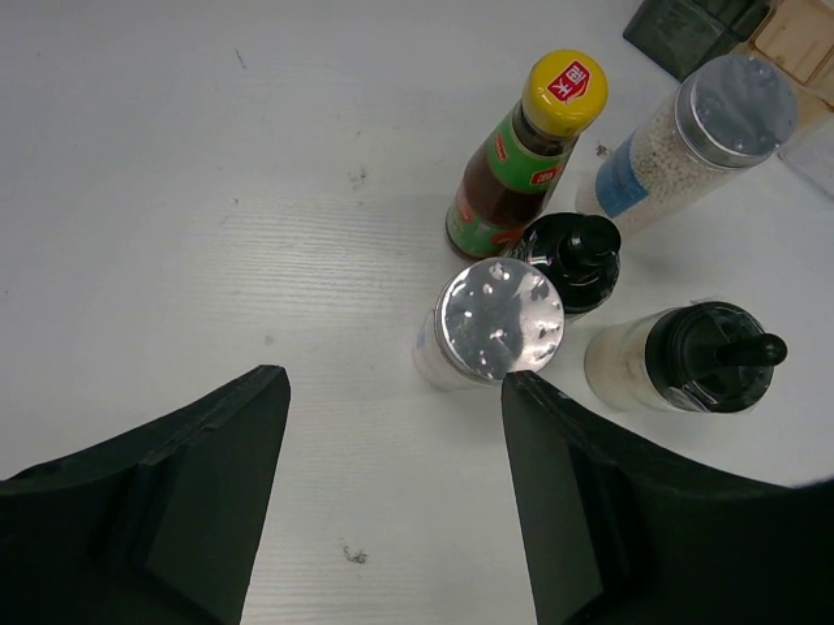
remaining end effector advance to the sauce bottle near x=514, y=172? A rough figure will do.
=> About 13 cm.
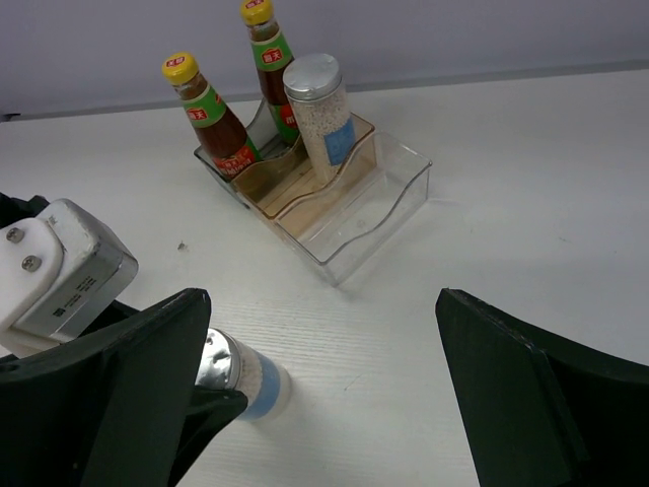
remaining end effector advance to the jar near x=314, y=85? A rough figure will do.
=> About 27 cm.
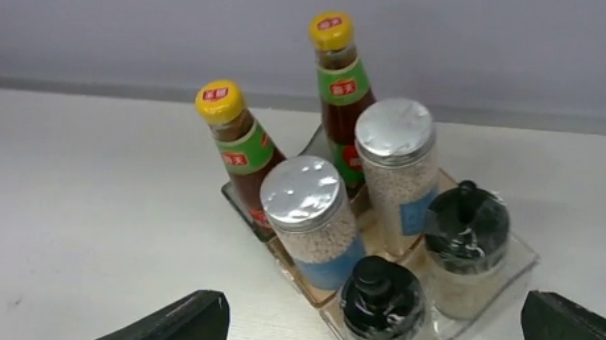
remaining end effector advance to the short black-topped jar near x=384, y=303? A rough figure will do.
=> About 10 cm.
